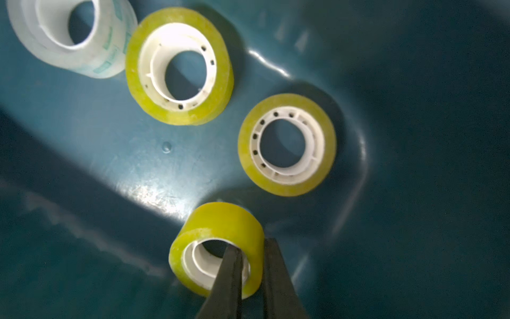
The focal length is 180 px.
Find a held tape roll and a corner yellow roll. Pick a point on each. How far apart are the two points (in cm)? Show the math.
Held tape roll: pixel (221, 223), depth ≈ 8.5 cm
Corner yellow roll: pixel (328, 154), depth ≈ 8.9 cm
Difference in the image plane ≈ 6.1 cm
Depth difference = 8.9 - 8.5 = 0.4 cm
Straight-line distance = √(difference in the image plane² + depth difference²) = √(6.1² + 0.4²) = 6.1 cm
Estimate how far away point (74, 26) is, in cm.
9.7
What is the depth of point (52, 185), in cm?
10.9
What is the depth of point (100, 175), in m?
0.108
